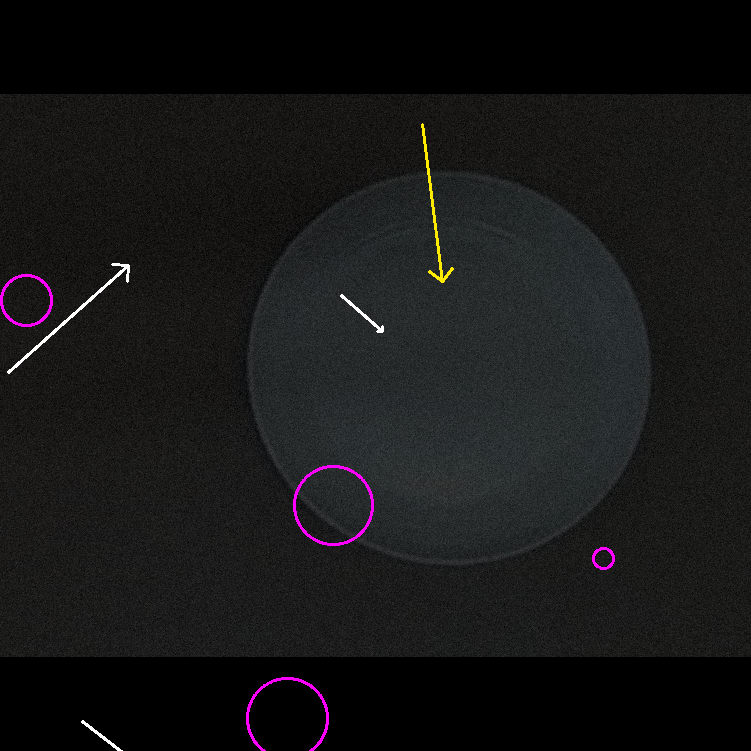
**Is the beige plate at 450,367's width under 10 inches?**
Yes

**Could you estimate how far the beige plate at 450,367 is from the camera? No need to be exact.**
22 inches

